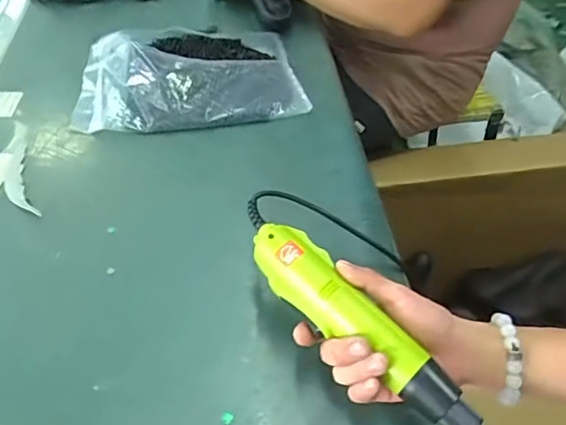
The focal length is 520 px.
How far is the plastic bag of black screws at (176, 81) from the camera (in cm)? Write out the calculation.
Edges: (72, 113), (311, 103)
Real size ≈ 34.5 cm
Size in the image = sqrt((311 - 72)^2 + (113 - 103)^2) = 239 px
Distance from the camera = focal length * real size / size in the image = 520 * 34.5 / 239 = 75.1 cm
